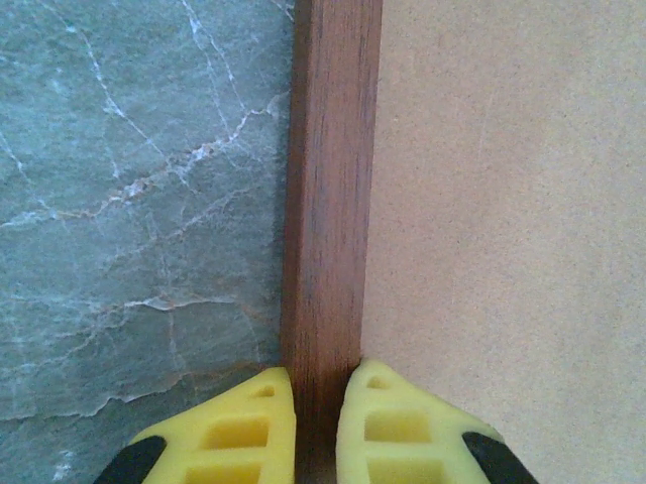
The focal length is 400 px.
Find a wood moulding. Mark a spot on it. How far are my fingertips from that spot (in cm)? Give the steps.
Where the fingertips would meet: pixel (323, 389), depth ~ 9.4 cm
Wood moulding: pixel (329, 183), depth ~ 8.3 cm
Ahead = object depth - fingertip depth = 8.3 - 9.4 = -1.1 cm
Right of the fingertips ~ 0.1 cm
Down from the fingertips ~ -4.7 cm
Straight-line distance = sqrt(ahead**2 + right**2 + down**2) = sqrt((-1.1)**2 + 0.1**2 + (-4.7)**2) = 4.8 cm
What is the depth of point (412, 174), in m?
0.10
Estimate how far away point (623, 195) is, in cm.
12.4
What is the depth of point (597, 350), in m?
0.13
